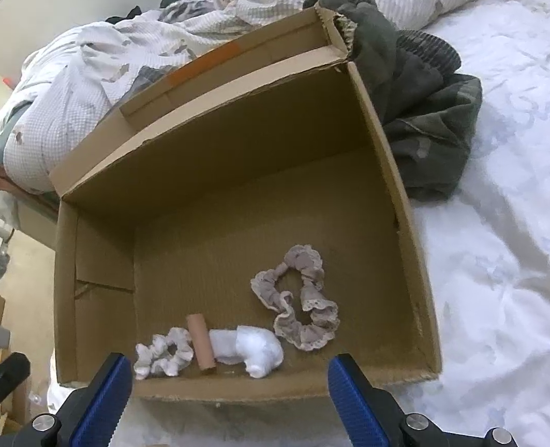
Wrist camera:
Question: Depth reading at the point at (183, 355)?
Answer: 10.3 inches from the camera.

Question: How far away from the viewer does the point at (201, 284) sit?
Answer: It's 11.5 inches away.

Question: Find the distance between the point at (124, 57) and the camera.
Answer: It's about 22.2 inches away.

Question: Check: the point at (332, 149) nearer than 6 inches to camera?
Answer: no

Question: What's the distance between the point at (394, 316) and the point at (332, 149)?
Answer: The distance is about 5.7 inches.

Question: depth of the point at (394, 316)
Answer: Around 8.6 inches.

Question: Estimate the camera's range to the point at (316, 423).
Answer: About 7.7 inches.

